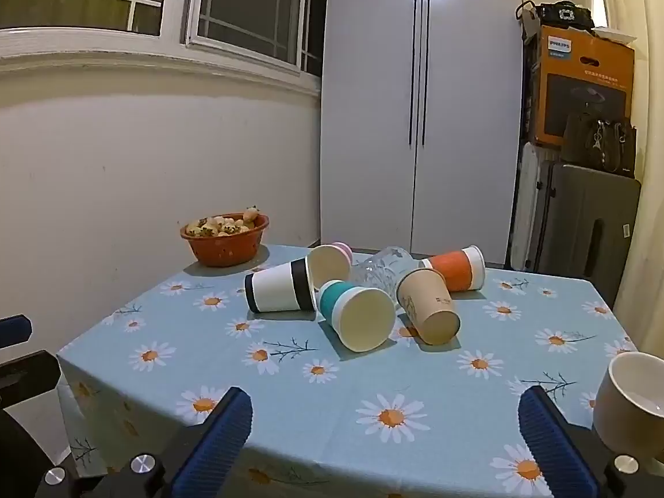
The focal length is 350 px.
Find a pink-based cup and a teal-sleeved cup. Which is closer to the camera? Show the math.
Pink-based cup: pixel (330, 260), depth ≈ 53.2 cm
Teal-sleeved cup: pixel (357, 312), depth ≈ 38.6 cm
Depths: 38.6 < 53.2
Closer to the camera: teal-sleeved cup
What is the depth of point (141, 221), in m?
0.748
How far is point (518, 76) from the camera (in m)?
1.354
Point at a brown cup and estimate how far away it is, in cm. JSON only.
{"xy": [429, 305], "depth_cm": 41.2}
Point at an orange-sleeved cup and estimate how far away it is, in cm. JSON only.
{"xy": [456, 267], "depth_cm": 52.6}
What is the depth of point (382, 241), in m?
1.855
